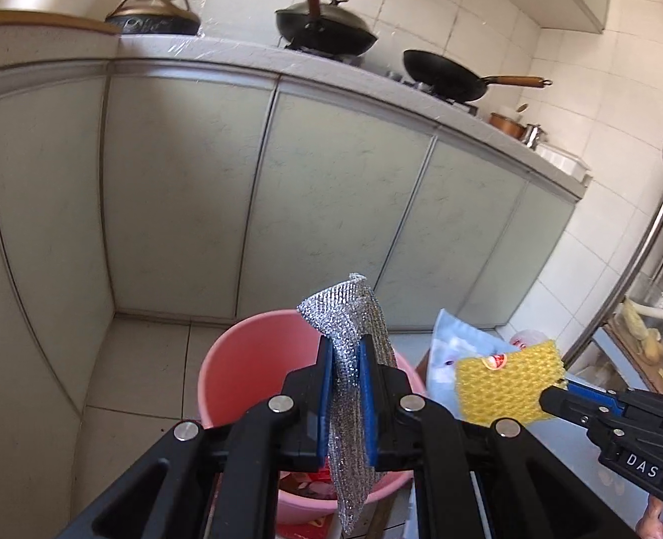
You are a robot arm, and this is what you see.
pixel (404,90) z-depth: 59.0 cm.
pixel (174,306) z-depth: 80.1 cm.
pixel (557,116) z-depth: 98.8 cm.
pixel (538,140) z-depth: 102.0 cm.
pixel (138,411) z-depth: 58.6 cm.
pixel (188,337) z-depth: 82.4 cm.
